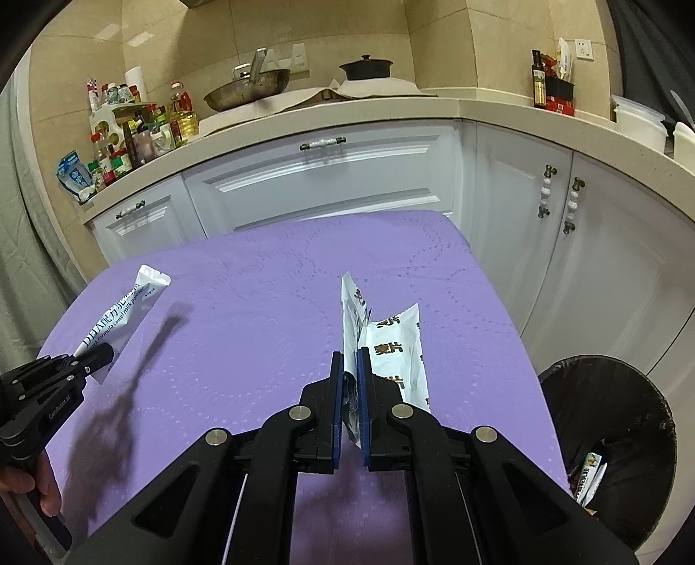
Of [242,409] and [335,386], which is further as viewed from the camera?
[242,409]

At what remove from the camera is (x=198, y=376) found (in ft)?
0.676

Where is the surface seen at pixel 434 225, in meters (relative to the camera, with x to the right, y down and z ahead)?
(0.118, -0.079, 0.352)

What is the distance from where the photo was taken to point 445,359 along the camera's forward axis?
18.7 centimetres

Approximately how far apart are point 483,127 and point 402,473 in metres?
0.769

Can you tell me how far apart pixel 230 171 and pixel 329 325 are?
60.6cm

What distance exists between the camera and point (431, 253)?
29.8 centimetres

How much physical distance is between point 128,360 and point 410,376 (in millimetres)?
309

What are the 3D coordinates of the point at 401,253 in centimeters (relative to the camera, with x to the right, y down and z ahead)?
(6.1, -3.3, 30.4)

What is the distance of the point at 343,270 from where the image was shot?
0.965 feet

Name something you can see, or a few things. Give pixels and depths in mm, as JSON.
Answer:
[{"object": "white printed packet", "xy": [389, 344], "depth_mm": 136}]

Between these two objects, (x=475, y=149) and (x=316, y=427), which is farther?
(x=475, y=149)

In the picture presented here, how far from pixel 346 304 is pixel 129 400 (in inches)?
9.61

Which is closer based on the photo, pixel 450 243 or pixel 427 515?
pixel 427 515

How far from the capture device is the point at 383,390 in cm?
8.9

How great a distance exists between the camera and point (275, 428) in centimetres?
6.7

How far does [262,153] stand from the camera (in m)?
0.628

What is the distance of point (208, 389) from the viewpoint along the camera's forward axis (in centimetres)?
19.4
